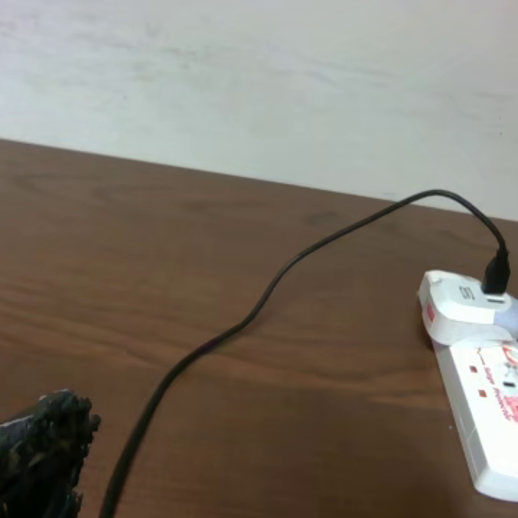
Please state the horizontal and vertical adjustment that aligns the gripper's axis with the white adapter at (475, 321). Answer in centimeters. Right 12.0cm; down 11.0cm
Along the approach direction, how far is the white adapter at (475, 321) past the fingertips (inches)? 8.4in
